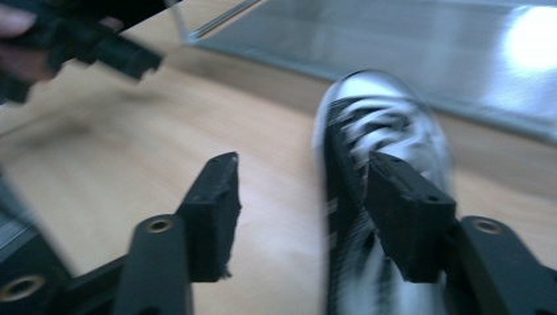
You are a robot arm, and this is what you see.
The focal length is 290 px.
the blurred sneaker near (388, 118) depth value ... 7.5 inches
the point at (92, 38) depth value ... 9.2 inches
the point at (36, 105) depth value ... 15.5 inches
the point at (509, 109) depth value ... 9.8 inches
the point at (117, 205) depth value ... 9.9 inches
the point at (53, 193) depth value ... 10.8 inches
